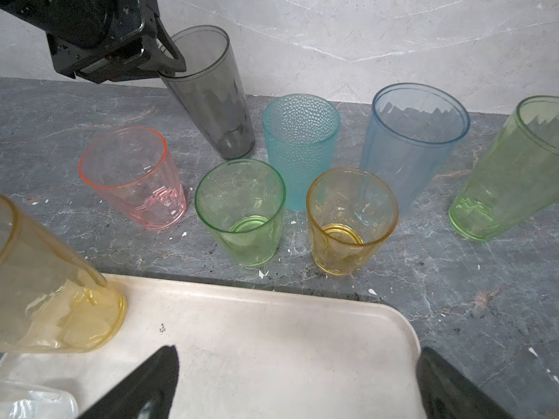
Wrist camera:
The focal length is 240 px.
Would the tall green tumbler at [548, 155] be in the half of this photo touching the neighbouring image if the neighbour went on the left?
Answer:
No.
If the tall green tumbler at [548, 155] were moved halfway toward the pale blue tumbler at [393, 153], would it then be right of the pale blue tumbler at [393, 153] in the camera's view?
Answer:
Yes.
